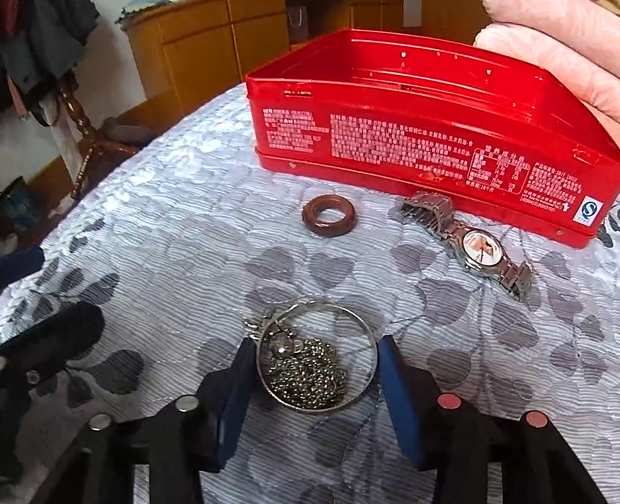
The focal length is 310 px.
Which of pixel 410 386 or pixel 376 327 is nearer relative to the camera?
pixel 410 386

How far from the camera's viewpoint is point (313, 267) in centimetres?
15.5

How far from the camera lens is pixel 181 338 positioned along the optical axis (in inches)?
5.24

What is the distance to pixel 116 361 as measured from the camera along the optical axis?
0.410 ft

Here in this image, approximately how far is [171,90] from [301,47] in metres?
1.40

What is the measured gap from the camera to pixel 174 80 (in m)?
1.22

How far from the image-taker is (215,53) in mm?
1282

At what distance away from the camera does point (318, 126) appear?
0.563ft

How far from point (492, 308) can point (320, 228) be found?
3.92 inches

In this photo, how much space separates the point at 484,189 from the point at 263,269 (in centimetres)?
13.2

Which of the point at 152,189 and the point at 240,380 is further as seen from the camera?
the point at 152,189

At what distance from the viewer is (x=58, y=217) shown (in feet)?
3.68

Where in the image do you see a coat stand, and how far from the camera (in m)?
(76, 113), 1.013 m

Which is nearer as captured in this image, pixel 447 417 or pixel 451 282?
pixel 447 417

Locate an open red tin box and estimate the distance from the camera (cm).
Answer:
[417,144], 15.5 cm

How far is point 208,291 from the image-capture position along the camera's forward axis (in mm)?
149

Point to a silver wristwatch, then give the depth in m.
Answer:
[478,244], 0.150 m

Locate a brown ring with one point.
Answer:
[328, 215]

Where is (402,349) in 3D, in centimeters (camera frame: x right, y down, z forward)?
(3.9, 4.2, 12.3)

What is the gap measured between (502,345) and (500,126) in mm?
108

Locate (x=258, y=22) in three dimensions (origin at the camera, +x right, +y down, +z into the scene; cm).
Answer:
(-28.8, -125.4, 132.1)
